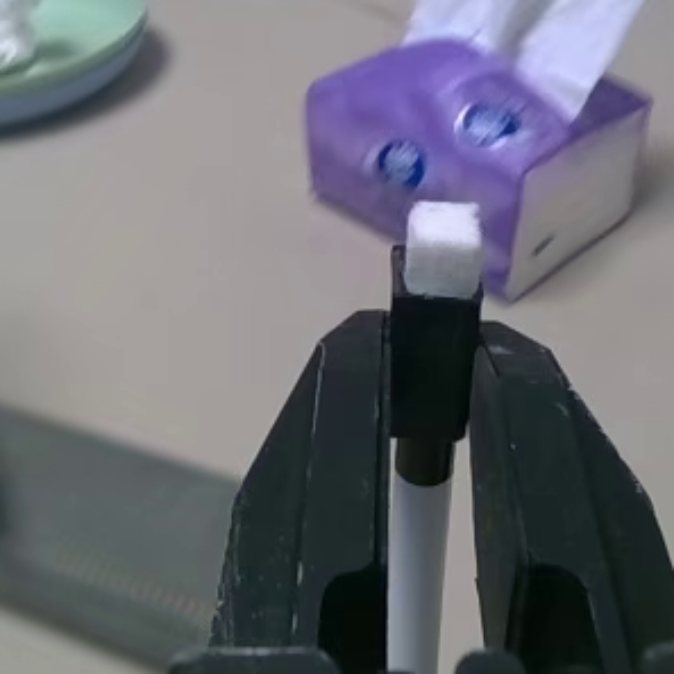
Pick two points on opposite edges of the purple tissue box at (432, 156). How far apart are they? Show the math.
Actual span ~ 15.1 cm
Endpoints: (307, 126), (629, 205)
Apparent span = sqrt((629 - 307)**2 + (205 - 126)**2) = 332 px
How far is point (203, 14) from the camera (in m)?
0.637
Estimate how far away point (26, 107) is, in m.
0.495
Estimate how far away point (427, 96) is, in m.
0.374
